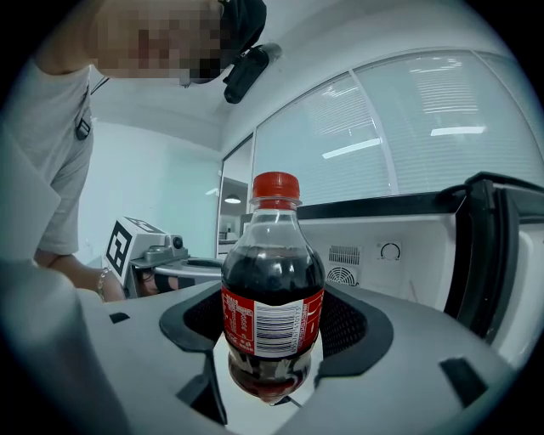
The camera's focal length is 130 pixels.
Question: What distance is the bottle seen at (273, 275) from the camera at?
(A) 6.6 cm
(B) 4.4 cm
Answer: A

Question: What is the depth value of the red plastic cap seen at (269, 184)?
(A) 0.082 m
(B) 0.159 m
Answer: A

